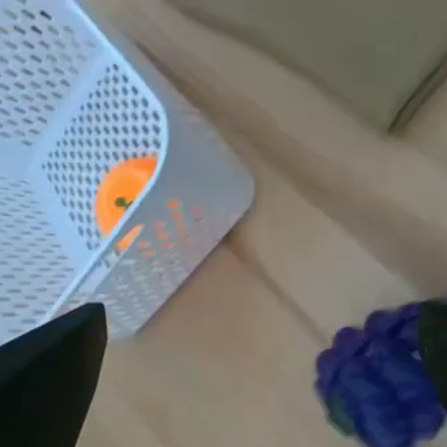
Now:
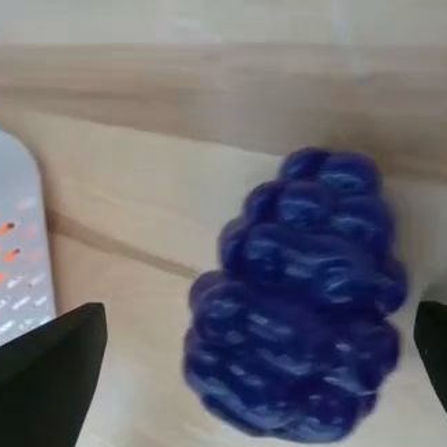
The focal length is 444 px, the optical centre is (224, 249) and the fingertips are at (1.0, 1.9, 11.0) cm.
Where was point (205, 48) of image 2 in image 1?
[412, 216]
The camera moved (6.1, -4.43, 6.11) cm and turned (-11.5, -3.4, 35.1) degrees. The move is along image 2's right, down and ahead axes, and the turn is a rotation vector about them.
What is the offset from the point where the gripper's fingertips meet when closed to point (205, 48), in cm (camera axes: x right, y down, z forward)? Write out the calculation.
In image 1: (412, 216)
Lens distortion: small
With the camera's turn undone = (412, 216) rotated by (11.5, 3.4, -35.1) degrees = (369, 6)
Parallax in x = 369 − 205 = 164 px
Pixels from centre = 369 − 224 = 145 px
Depth = (focal length × move right − pixels from centre × move ahead) / parallax = (444 × 6.1 − 145 × 6.11) / 164 = (2708.4 − 885.95) / 164 = 1822.45 / 164 = 11.1 cm
Right of the camera = (x − centre x) × depth / focal length = (205 − 224) × 11.1 / 444 = -0.5 cm
Down from the camera = (y − centre y) × depth / focal length = (48 − 249) × 11.1 / 444 = -5.0 cm
Offset = (right, down, depth) − fingertips = (-0.5, -5.0, 11.1) − (1.0, 1.9, 11.0) = (-1.5, -6.9, 0.1) cm
If I closed now, would that point be between the fingertips? no
